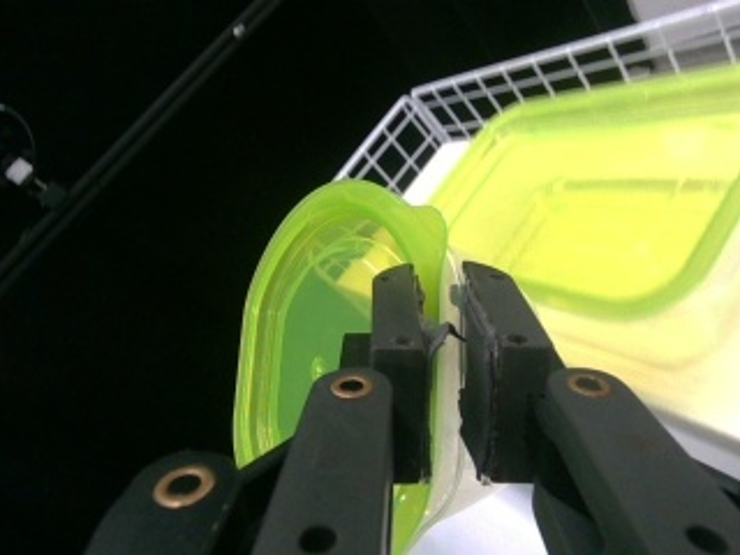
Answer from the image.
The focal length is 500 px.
The image puts the spot at pixel column 130, row 181 at a depth of 42.2 inches.
The depth at the spot at pixel column 179, row 156 is 43.7 inches.
Straight-line distance, the spot at pixel column 63, row 174 to the spot at pixel column 186, row 435: 25.6 inches.
The camera is separated from the spot at pixel column 63, row 174 by 40.4 inches.
